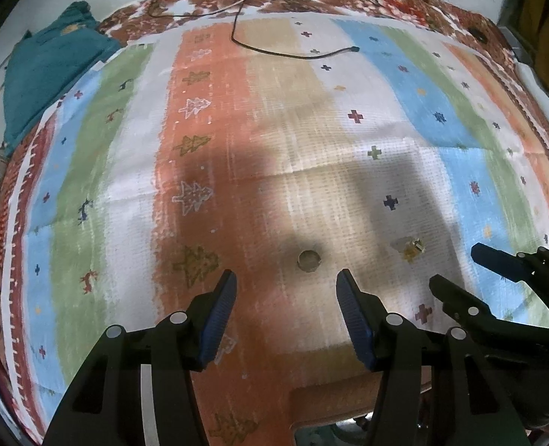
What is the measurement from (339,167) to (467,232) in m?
0.164

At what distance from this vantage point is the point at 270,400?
146mm

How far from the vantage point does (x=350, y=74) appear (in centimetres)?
26.7

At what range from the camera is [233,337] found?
16.3 centimetres

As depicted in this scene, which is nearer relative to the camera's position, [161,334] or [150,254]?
[161,334]

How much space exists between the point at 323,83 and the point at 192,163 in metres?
0.197

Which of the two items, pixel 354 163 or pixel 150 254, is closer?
pixel 150 254

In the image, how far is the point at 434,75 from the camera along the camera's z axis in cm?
28.4

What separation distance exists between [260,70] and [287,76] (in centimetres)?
4.0

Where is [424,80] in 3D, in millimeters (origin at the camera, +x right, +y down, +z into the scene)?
(250, -241, 272)

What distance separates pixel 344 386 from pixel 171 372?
0.161 m

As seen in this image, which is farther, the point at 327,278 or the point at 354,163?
the point at 354,163

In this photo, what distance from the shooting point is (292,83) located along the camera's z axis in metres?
0.259

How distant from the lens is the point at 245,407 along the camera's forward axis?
14.1cm

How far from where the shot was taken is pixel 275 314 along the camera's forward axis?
173 millimetres

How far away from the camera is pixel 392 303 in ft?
0.570

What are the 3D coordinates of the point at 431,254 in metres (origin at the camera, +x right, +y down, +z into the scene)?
(0.151, 0.032, 0.184)
